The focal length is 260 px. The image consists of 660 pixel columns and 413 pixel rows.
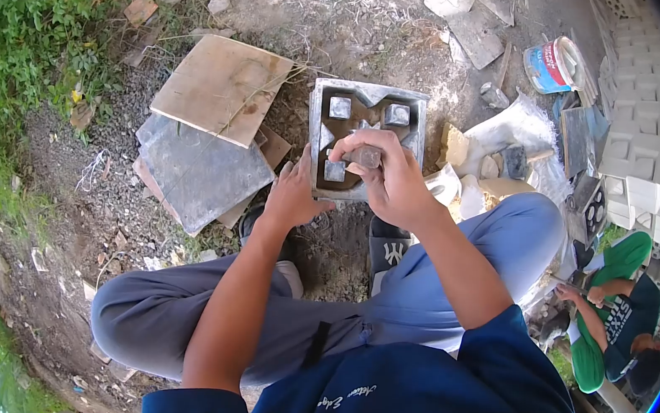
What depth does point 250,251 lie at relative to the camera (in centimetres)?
33.1

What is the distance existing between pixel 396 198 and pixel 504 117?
653 millimetres

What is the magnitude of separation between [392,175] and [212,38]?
55.6 centimetres

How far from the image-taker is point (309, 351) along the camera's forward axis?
0.388 meters

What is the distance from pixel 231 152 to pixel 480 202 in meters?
0.616

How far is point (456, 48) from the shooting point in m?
0.570

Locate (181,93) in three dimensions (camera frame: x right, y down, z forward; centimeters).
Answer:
(-30.5, -23.6, 43.4)

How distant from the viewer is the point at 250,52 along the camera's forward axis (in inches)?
19.68

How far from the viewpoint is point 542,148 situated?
0.672m

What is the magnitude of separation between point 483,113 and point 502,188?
22.5 centimetres

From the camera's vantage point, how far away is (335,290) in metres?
0.678

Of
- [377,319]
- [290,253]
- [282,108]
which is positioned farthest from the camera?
[290,253]

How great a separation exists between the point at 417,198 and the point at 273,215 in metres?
0.206

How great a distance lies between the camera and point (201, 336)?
0.831 feet

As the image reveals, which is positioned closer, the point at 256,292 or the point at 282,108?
the point at 256,292

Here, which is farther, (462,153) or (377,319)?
(462,153)

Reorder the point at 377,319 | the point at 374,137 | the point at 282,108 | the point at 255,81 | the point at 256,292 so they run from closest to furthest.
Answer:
the point at 374,137
the point at 256,292
the point at 377,319
the point at 255,81
the point at 282,108

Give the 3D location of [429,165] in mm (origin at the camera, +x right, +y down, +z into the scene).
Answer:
(266, -108, 647)

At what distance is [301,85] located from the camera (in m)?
0.567

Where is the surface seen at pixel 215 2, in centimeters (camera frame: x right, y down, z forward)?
(-28.5, -52.8, 46.1)

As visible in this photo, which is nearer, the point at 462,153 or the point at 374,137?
the point at 374,137

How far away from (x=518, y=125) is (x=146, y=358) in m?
1.042

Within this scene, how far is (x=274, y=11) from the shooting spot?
509 mm
